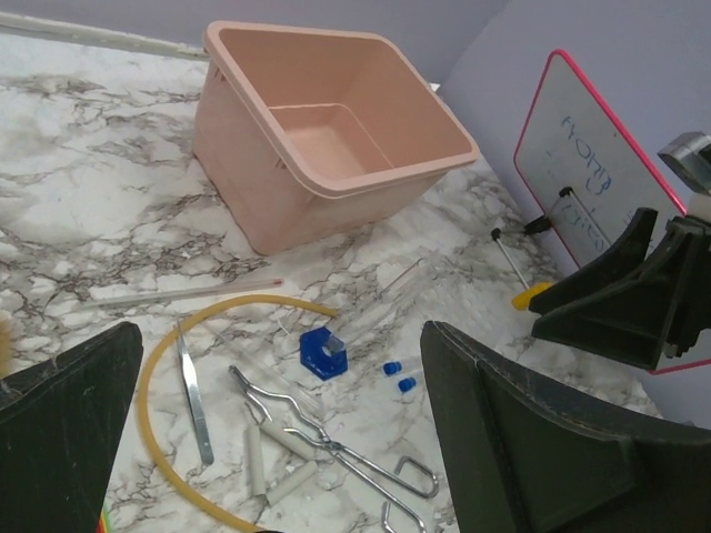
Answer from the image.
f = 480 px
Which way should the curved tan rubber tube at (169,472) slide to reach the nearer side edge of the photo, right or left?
Left.
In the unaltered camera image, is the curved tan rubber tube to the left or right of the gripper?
Left.
